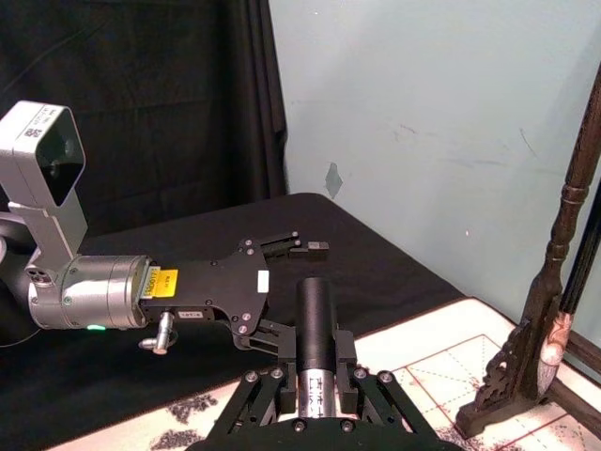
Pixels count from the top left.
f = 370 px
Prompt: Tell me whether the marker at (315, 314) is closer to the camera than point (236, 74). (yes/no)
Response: Yes

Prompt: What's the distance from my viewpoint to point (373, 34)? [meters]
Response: 0.518

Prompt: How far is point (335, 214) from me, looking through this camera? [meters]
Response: 0.684

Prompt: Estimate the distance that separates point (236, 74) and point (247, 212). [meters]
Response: 0.322

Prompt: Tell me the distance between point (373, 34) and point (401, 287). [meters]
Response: 0.353

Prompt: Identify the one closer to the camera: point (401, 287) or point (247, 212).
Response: point (401, 287)

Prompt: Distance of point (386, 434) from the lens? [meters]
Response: 0.106

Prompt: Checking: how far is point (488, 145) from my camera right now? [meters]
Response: 0.393

